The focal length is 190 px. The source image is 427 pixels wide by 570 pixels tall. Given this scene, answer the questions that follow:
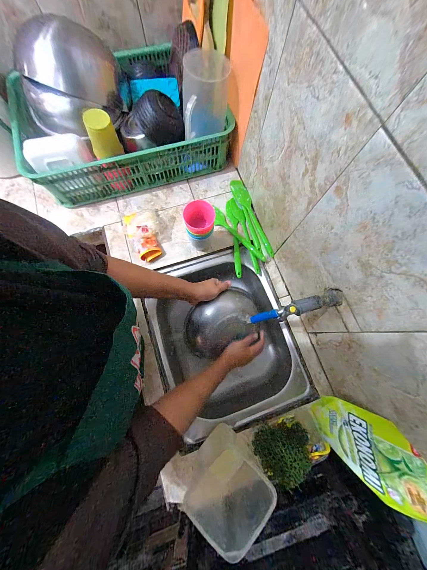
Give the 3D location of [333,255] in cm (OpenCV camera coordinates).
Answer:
(22.7, -5.5, 36.6)

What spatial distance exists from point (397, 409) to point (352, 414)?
0.11m

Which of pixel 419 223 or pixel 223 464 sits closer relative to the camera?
pixel 419 223

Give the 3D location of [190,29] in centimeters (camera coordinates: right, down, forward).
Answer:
(-6.3, -69.5, 52.6)

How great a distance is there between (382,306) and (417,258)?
0.09 m

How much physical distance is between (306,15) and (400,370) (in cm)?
55.0

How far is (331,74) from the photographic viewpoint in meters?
0.27

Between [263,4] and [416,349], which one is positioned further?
[263,4]

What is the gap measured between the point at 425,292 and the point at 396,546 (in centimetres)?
67.5

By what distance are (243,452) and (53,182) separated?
2.809ft

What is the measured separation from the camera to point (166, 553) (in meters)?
0.40

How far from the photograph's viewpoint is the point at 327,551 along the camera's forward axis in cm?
49.6

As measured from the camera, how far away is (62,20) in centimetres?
44.6

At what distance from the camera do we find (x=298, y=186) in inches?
15.72

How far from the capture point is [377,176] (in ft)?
0.83

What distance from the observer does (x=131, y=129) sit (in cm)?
54.2

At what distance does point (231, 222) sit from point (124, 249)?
0.35 meters

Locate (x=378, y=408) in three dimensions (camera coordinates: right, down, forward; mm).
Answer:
(325, 244, 382)

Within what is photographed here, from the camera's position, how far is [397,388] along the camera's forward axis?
1.060 feet

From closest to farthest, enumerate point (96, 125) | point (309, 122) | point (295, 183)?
point (309, 122)
point (295, 183)
point (96, 125)

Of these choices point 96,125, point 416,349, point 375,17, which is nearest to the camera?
point 375,17

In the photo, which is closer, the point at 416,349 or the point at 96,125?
the point at 416,349

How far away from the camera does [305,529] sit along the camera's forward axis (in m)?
0.53
